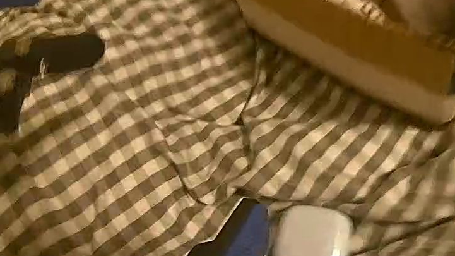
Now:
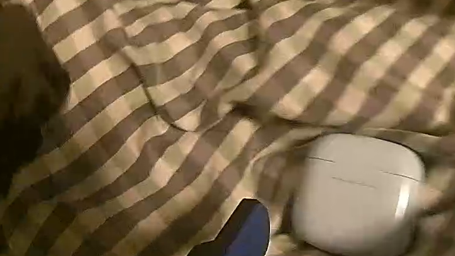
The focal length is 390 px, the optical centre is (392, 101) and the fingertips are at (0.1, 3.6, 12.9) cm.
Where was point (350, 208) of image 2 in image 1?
[307, 250]
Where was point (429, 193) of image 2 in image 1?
[356, 239]
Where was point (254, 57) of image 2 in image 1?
[247, 159]
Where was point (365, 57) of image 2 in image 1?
[315, 158]
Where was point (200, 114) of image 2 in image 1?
[215, 194]
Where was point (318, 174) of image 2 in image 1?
[287, 230]
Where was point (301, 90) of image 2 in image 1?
[276, 180]
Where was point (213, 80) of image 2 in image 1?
[223, 173]
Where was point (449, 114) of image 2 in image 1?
[368, 191]
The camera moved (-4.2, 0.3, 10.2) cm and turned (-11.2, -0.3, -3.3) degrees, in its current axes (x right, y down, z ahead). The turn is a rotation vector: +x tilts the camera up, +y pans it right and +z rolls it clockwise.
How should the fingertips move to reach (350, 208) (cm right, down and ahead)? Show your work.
In image 1: (307, 250)
Lens distortion: too large to triangulate
Estimated depth ~ 14.3 cm
Right of the camera = (x - centre x) * depth / focal length = (350 - 392) * 14.3 / 390 = -1.5 cm
Down from the camera = (y - centre y) * depth / focal length = (208 - 101) * 14.3 / 390 = 3.9 cm
Offset = (right, down, depth) - fingertips = (-1.5, 3.9, 14.3) - (0.1, 3.6, 12.9) = (-1.6, 0.3, 1.4) cm
Would the fingertips close on that exact spot? maybe
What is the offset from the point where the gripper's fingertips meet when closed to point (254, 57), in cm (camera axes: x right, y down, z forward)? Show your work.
In image 1: (247, 159)
Lens distortion: too large to triangulate
Estimated depth ~ 16.7 cm
Right of the camera ~ -6.2 cm
Down from the camera ~ -2.0 cm
Offset = (right, down, depth) - fingertips = (-6.2, -2.0, 16.7) - (0.1, 3.6, 12.9) = (-6.3, -5.6, 3.8) cm
Would the fingertips close on that exact spot? no
